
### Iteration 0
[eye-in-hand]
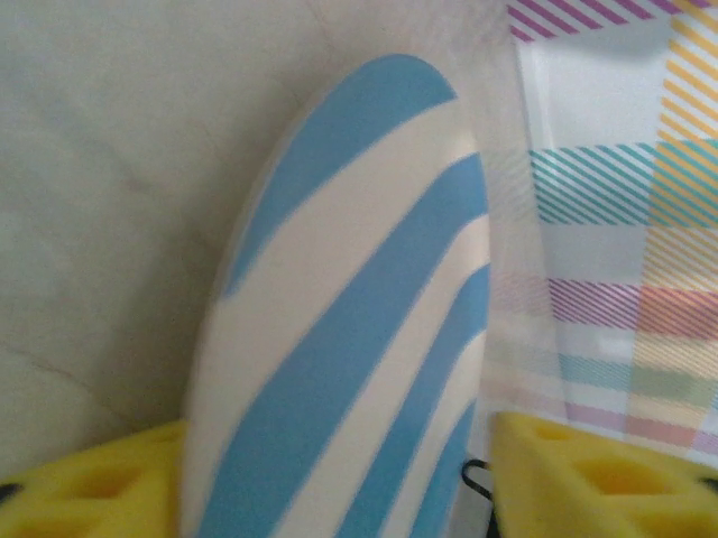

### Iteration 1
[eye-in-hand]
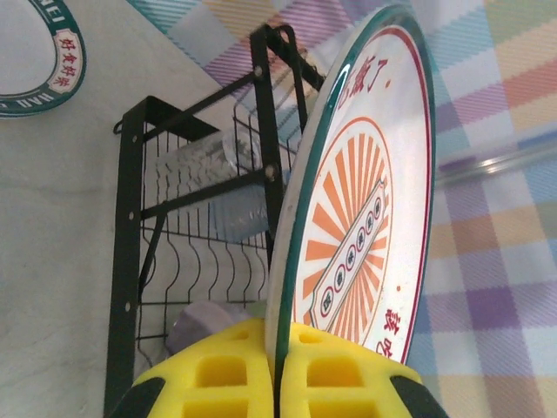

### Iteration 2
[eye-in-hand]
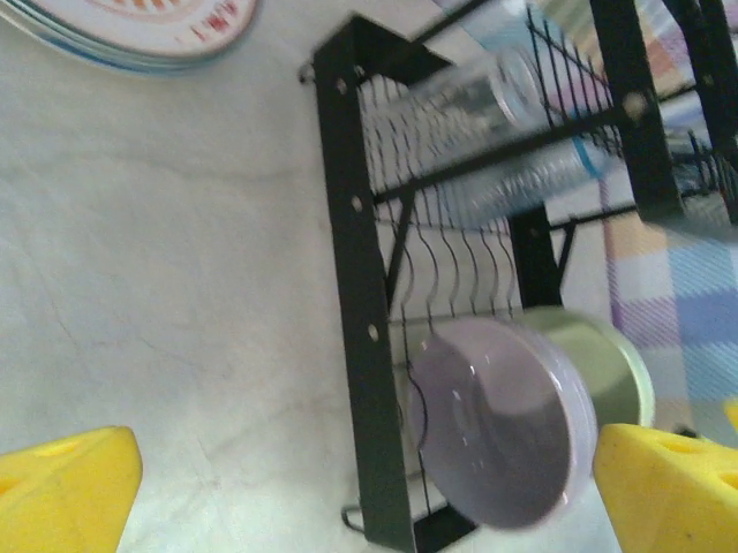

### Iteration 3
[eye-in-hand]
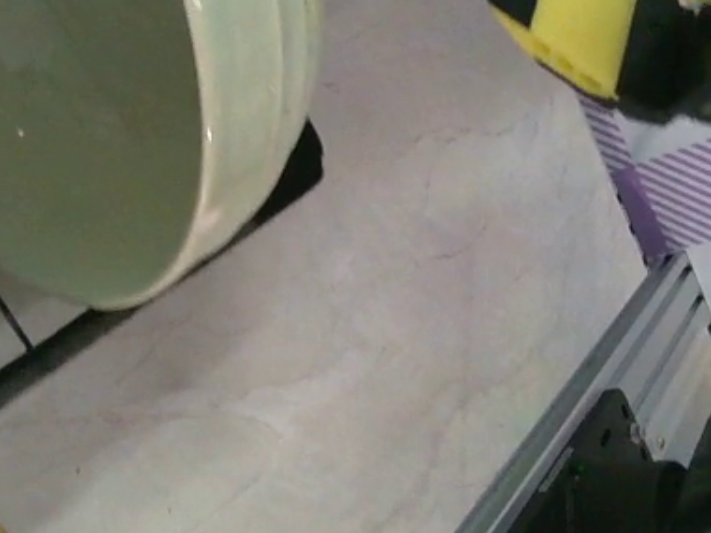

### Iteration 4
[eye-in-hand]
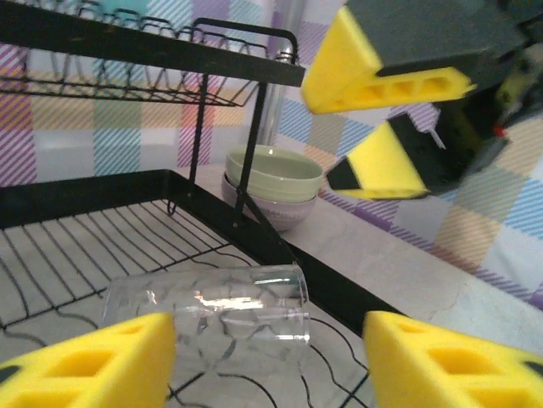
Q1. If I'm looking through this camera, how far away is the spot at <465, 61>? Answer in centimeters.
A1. Maybe 11.2 centimeters.

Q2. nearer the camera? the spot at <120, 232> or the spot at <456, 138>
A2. That's the spot at <456, 138>.

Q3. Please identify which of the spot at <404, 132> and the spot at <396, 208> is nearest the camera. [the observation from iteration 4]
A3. Looks like the spot at <404, 132>.

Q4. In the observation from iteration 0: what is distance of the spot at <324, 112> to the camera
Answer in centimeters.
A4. About 10.8 centimeters from the camera.

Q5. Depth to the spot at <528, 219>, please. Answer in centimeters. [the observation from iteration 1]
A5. It's roughly 75.9 centimeters from the lens.

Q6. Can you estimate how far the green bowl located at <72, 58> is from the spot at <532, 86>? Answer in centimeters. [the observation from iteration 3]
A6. Best guess: 37.2 centimeters.

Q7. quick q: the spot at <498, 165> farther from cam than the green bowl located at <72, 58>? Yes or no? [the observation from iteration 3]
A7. yes

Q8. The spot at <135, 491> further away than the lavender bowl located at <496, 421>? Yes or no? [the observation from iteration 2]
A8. no

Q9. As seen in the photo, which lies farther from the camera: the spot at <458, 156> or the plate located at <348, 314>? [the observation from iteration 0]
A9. The spot at <458, 156>.

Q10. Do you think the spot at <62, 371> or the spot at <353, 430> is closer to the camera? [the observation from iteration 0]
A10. The spot at <62, 371> sits closer.

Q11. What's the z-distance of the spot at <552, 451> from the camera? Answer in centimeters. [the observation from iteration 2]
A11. Close to 32.1 centimeters.

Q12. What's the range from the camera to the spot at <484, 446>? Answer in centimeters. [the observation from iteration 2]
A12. 37.0 centimeters, roughly.

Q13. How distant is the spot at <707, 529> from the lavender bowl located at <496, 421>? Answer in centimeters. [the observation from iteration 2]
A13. Close to 32.7 centimeters.

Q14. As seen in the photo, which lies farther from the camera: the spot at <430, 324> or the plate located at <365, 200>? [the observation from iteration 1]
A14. the spot at <430, 324>

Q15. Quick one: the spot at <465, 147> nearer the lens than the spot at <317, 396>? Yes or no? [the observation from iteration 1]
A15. no

